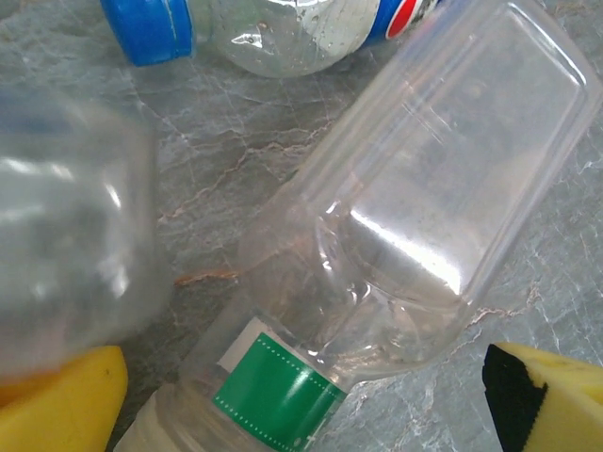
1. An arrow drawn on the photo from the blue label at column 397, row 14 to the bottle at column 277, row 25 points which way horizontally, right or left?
left
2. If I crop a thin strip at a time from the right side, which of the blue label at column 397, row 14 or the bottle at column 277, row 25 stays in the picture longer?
the bottle
